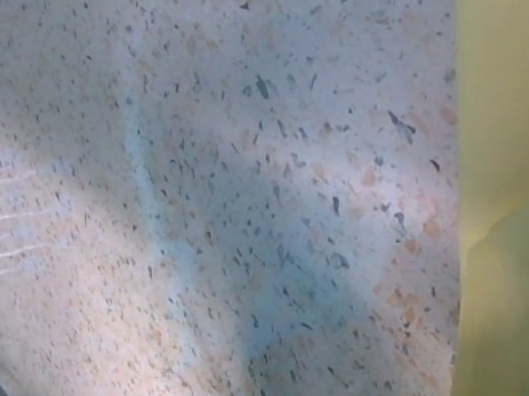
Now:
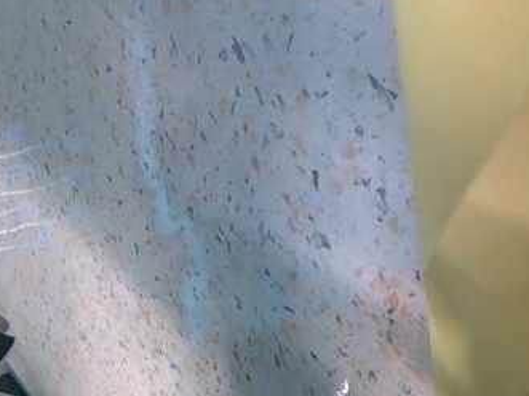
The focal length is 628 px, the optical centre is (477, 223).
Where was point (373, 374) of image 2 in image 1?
[388, 384]
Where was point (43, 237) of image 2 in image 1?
[50, 261]
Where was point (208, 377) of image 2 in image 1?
[221, 394]
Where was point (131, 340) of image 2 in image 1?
[140, 361]
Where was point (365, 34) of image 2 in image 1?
[386, 76]
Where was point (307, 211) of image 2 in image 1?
[327, 234]
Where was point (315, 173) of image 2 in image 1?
[336, 199]
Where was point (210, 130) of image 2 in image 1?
[231, 159]
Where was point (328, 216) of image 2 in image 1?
[347, 238]
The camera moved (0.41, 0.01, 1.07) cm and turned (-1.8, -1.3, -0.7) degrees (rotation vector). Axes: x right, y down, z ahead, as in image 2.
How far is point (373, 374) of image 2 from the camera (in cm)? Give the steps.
In image 1: (388, 384)
Lens distortion: small
With the camera's turn undone = (388, 384) rotated by (1.8, 1.3, 0.7) degrees = (401, 362)
Parallax in x = 401 - 373 = 28 px
Pixels from centre = 401 - 477 = -76 px
Depth = (focal length * move right - pixels from centre * move ahead) / parallax = (628 * 0.41 - (-76) * 1.07) / 28 = (257.48 - (-81.32)) / 28 = 338.8 / 28 = 12.1 cm
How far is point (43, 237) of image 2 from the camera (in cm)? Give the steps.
In image 1: (50, 261)
Lens distortion: too large to triangulate
Estimated depth: about 25.7 cm
